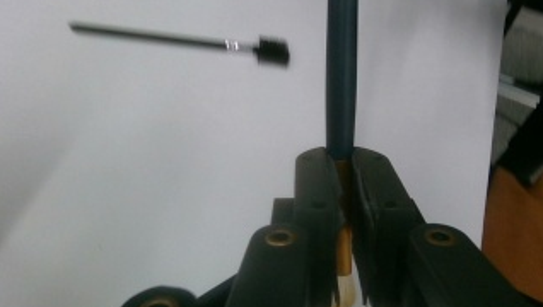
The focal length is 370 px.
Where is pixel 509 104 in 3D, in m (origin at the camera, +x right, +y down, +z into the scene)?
(0.760, -0.156, 1.115)

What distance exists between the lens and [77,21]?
29.2cm

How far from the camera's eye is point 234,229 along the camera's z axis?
23.2cm

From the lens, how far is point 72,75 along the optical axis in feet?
0.885

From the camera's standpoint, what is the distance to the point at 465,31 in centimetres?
33.9

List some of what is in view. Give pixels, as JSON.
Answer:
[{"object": "dark slender brush", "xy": [338, 53]}]

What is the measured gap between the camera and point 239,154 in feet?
0.839

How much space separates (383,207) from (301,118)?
0.202 m

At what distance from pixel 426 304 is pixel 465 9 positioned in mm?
375

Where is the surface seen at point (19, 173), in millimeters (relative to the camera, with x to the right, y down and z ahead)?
(-150, 12, 235)

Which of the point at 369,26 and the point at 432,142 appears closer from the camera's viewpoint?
the point at 432,142

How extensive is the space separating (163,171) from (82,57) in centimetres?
10.9

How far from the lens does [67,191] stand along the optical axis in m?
0.233

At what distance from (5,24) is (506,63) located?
134.5cm

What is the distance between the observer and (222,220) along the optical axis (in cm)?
23.4

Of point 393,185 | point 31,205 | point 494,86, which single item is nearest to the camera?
point 393,185

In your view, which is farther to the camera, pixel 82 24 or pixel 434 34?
pixel 434 34

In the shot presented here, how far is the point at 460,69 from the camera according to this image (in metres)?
0.316
